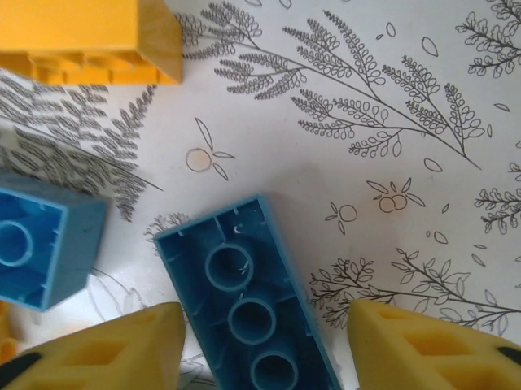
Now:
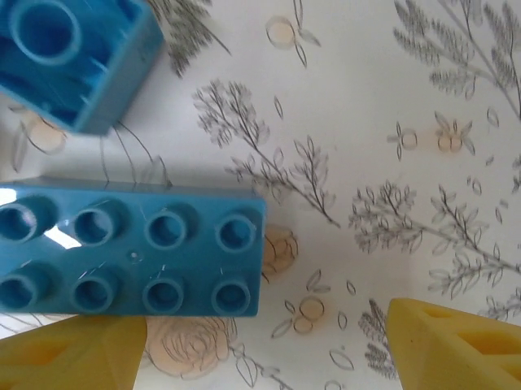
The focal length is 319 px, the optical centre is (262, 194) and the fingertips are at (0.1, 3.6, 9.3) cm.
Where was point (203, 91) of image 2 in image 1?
[150, 226]
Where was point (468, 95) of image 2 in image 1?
[396, 153]
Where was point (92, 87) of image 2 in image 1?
[46, 274]
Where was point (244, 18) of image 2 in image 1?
[165, 159]
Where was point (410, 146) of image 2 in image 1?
[351, 218]
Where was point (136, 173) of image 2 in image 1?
[120, 306]
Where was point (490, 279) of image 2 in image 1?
[493, 328]
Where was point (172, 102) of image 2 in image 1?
[129, 242]
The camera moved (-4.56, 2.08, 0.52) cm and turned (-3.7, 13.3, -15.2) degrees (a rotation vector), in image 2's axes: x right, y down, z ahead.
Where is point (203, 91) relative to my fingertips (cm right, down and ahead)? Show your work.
In image 1: (150, 226)
Lens distortion: small
Corrected for the turn = (150, 226) rotated by (3.7, -13.3, 15.2) degrees = (56, 163)
Disparity in x = 56 - 203 = -147 px
Pixels from centre = 56 - 262 = -206 px
Depth = (focal length * move right - pixels from centre * move ahead) / disparity = (319 * (-4.56) - (-206) * 0.52) / (-147) = (-1454.64 - (-107.12)) / (-147) = -1347.52 / (-147) = 9.2 cm
Right of the camera = (x - centre x) * depth / focal length = (203 - 262) * 9.2 / 319 = -1.7 cm
Down from the camera = (y - centre y) * depth / focal length = (91 - 194) * 9.2 / 319 = -3.0 cm
From the fingertips = (right, down, depth) - fingertips = (-1.7, -3.0, 9.2) - (0.1, 3.6, 9.3) = (-1.8, -6.6, -0.1) cm
Between the fingers? no
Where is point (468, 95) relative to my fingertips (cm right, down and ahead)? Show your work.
In image 1: (396, 153)
Lens distortion: small
Corrected for the turn = (396, 153) rotated by (3.7, -13.3, 15.2) degrees = (325, 161)
Disparity in x = 325 - 468 = -143 px
Pixels from centre = 325 - 262 = 63 px
Depth = (focal length * move right - pixels from centre * move ahead) / disparity = (319 * (-4.56) - 63 * 0.52) / (-143) = (-1454.64 - 32.76) / (-143) = -1487.4 / (-143) = 10.4 cm
Right of the camera = (x - centre x) * depth / focal length = (468 - 262) * 10.4 / 319 = 6.7 cm
Down from the camera = (y - centre y) * depth / focal length = (95 - 194) * 10.4 / 319 = -3.2 cm
From the fingertips = (right, down, depth) - fingertips = (6.7, -3.2, 10.4) - (0.1, 3.6, 9.3) = (6.6, -6.8, 1.1) cm
Between the fingers? no
